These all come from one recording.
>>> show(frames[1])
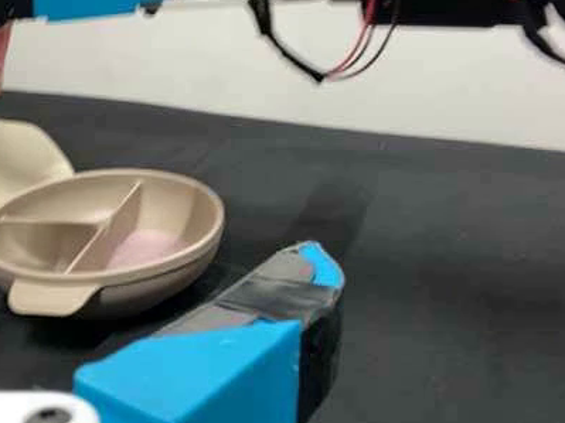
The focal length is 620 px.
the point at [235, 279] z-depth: 466 millimeters
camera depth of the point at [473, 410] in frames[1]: 358 millimeters
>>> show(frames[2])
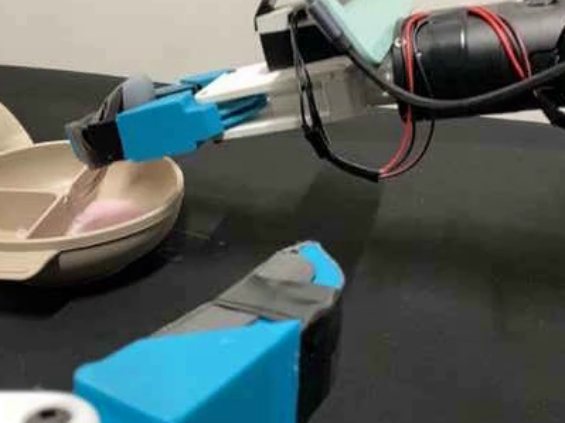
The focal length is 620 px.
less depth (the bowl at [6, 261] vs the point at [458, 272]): the bowl at [6, 261]
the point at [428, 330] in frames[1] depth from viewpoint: 417 millimeters
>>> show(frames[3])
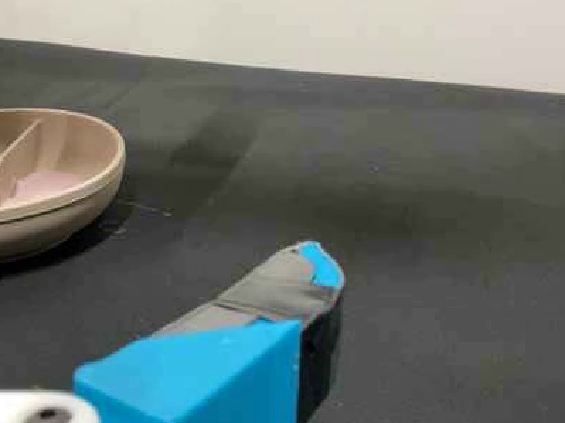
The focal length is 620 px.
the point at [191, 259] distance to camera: 399 millimeters
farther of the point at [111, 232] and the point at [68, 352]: the point at [111, 232]
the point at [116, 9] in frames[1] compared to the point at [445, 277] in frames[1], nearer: the point at [116, 9] in frames[1]
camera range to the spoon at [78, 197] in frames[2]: 480 millimeters
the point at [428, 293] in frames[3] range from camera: 379 millimeters
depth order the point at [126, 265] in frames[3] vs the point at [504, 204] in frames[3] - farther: the point at [504, 204] in frames[3]
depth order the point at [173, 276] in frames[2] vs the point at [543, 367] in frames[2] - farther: the point at [173, 276] in frames[2]
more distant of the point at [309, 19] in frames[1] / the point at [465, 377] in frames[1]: the point at [309, 19] in frames[1]
